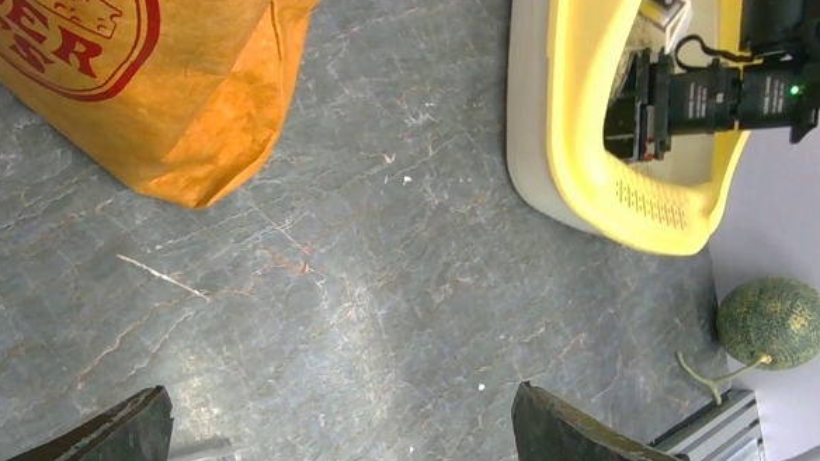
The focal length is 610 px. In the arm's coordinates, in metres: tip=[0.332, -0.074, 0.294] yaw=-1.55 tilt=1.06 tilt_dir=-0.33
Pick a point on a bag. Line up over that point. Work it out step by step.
Bag: pixel (152, 66)
Going straight down, the gripper lands at: (112, 381)
Offset right in the image: about -0.015 m (as if seen from straight overhead; perspective puts the point's pixel right of the landing spot)
Offset up in the image: about 0.145 m
Image right, in the arm's axes = (cos(yaw), sin(yaw)) = (cos(-1.55), sin(-1.55)) = (0.021, -1.000)
Image up, in the arm's axes = (-sin(yaw), cos(yaw)) = (1.000, 0.021)
Move = offset right * image right + offset up * image up = -0.015 * (0.021, -1.000) + 0.145 * (1.000, 0.021) = (0.145, 0.018) m
Target = tip + move = (0.332, -0.074) + (0.145, 0.018) = (0.477, -0.056) m
Length of the move = sqrt(0.145^2 + 0.018^2) = 0.146 m
Lined up before moving (within 0.02 m)? 0.146 >= 0.02, so no
